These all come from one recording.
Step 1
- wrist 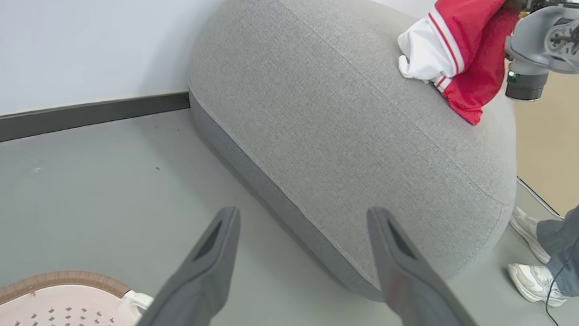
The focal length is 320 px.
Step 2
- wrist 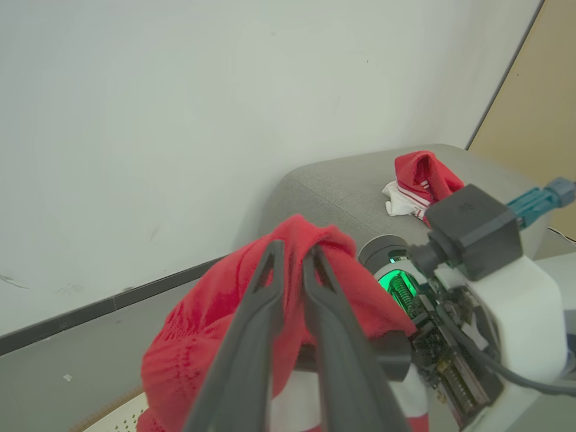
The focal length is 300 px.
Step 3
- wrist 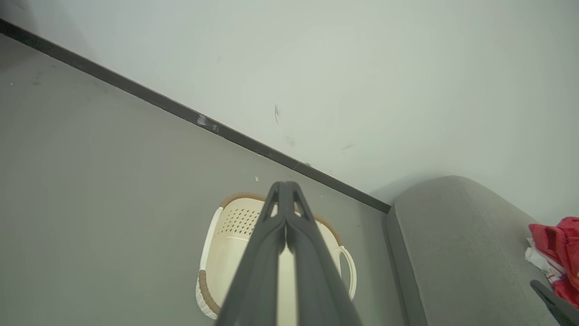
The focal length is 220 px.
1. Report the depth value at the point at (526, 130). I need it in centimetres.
about 58.4 cm
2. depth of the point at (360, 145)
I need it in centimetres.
about 69.5 cm
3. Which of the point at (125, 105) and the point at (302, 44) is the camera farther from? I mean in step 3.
the point at (125, 105)
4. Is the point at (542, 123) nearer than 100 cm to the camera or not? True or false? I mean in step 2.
false
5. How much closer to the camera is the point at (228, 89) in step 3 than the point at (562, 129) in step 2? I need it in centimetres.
77.2 cm
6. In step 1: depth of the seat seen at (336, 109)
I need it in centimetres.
about 43.0 cm
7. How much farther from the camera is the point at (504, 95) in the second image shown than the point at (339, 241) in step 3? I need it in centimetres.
103.4 cm
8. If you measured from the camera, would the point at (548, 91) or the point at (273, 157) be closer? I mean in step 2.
the point at (273, 157)
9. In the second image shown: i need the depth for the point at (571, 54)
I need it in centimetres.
about 127.4 cm
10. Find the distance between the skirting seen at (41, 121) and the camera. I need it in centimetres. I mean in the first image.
about 49.1 cm
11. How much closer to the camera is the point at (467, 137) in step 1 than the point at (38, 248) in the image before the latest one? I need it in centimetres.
8.3 cm
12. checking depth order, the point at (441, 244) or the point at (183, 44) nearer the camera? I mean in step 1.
the point at (441, 244)
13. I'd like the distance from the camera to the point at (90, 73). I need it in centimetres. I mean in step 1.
about 49.1 cm
